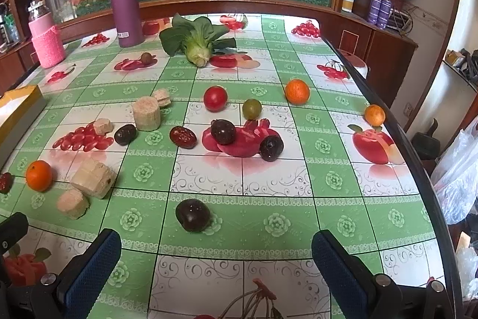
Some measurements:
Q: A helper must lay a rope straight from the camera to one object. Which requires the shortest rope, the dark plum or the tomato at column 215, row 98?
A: the dark plum
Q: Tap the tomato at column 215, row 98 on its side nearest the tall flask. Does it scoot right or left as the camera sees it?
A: right
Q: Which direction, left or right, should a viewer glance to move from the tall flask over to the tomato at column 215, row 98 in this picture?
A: right
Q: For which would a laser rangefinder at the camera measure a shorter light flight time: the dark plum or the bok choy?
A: the dark plum
